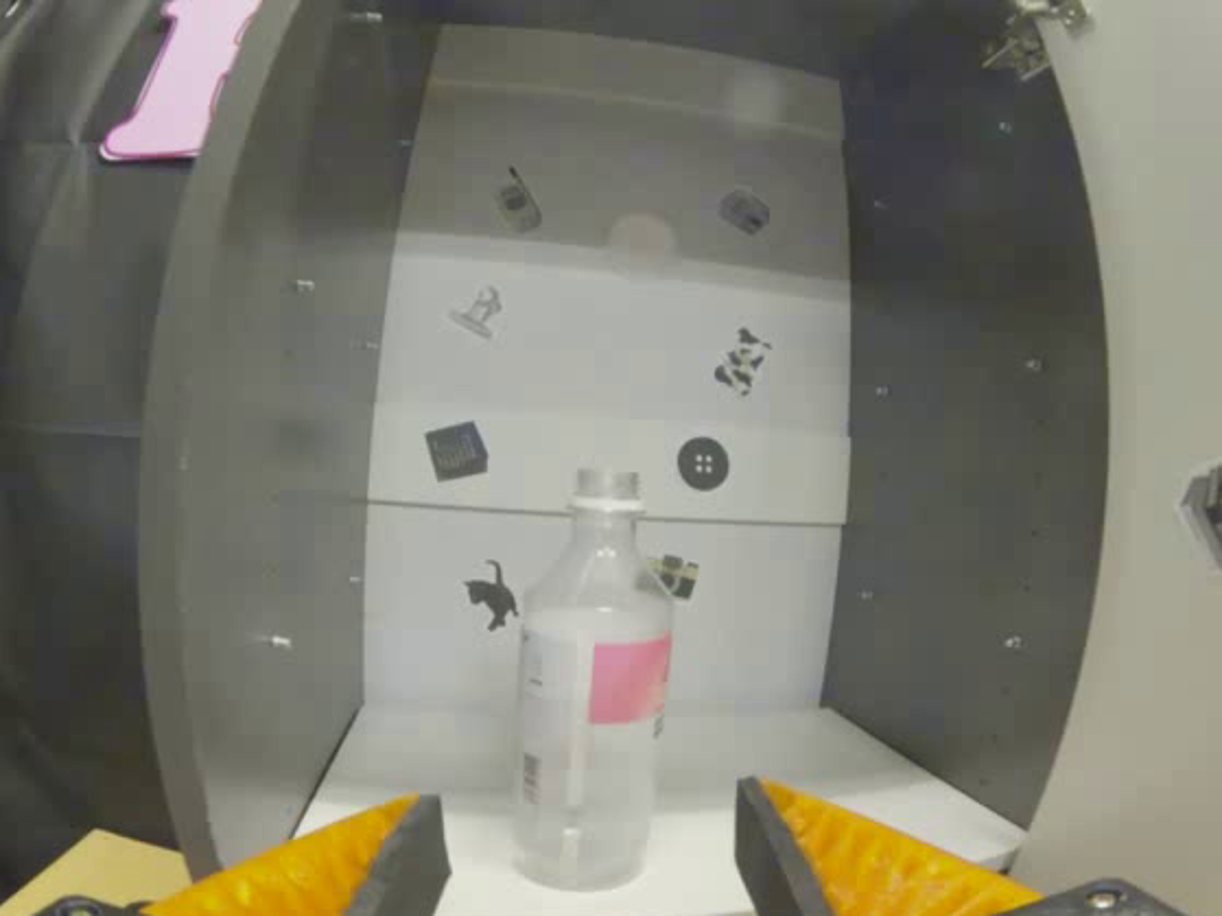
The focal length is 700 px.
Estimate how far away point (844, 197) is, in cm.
53.1
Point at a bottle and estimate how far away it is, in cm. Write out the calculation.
Pixel: (600, 604)
Edges: (521, 676), (666, 681)
Span in pixels = √((666 − 521)² + (681 − 676)²) = 145 px
Physical span ≈ 5.3 cm
Depth = focal length × physical span ÷ span in pixels = 700 × 5.3 ÷ 145 = 25.6 cm
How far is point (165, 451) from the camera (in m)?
0.16
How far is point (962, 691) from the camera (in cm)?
33.6
